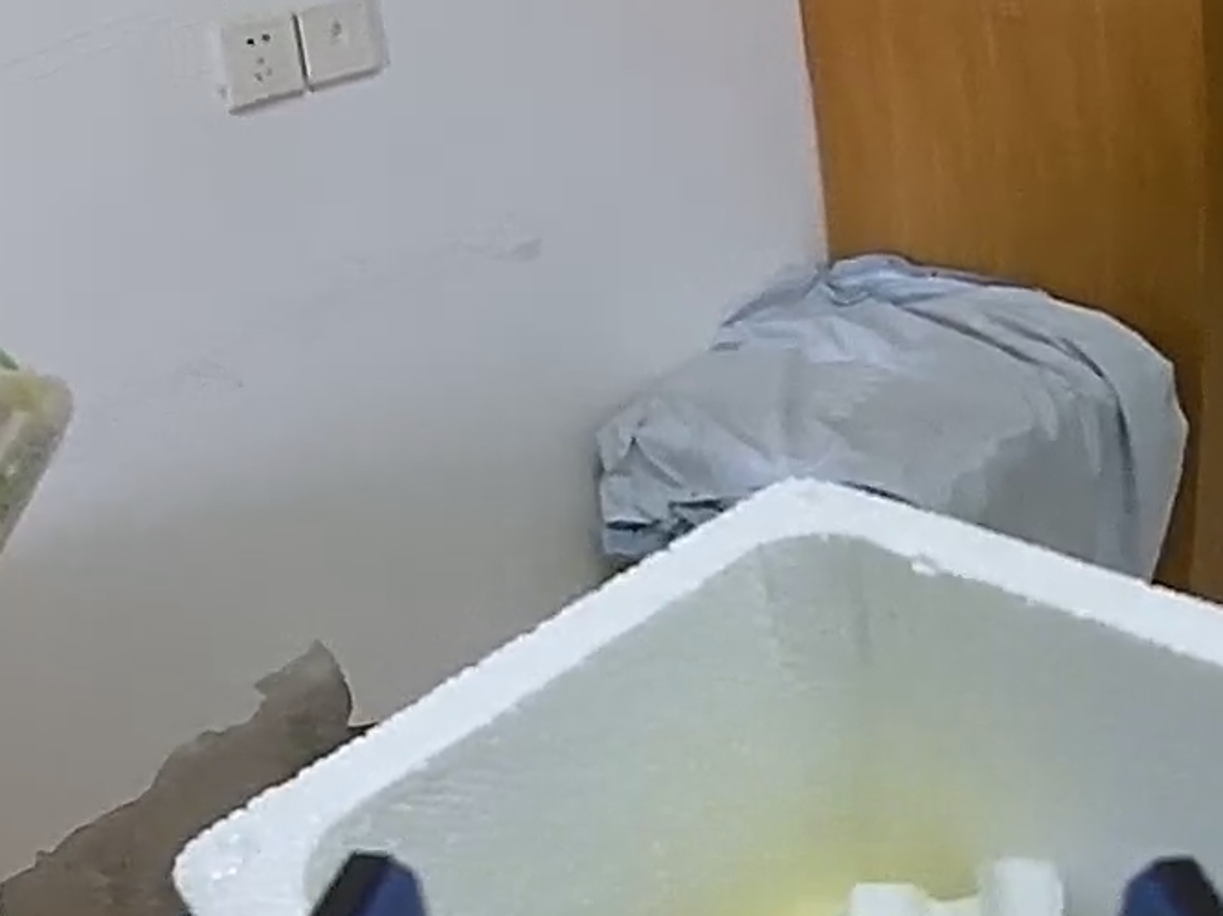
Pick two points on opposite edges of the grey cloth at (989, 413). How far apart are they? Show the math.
Actual size ~ 69.2 cm
Edges: (629, 403), (1186, 419)
Size in pixels = sqrt((1186 - 629)**2 + (419 - 403)**2) = 557 px
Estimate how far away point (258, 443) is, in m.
1.052
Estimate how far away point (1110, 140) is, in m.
1.267
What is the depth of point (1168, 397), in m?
1.317
